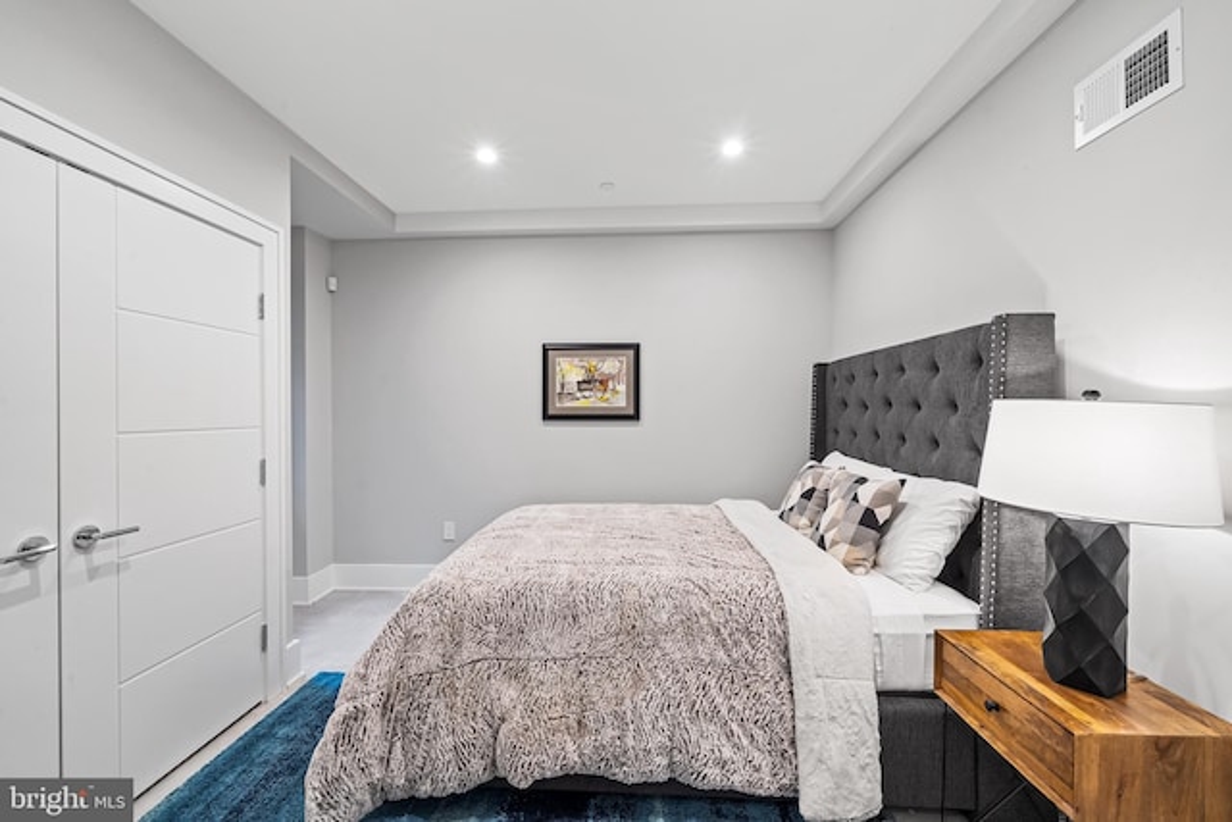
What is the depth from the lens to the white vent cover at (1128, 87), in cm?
136.1
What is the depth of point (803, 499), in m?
2.455
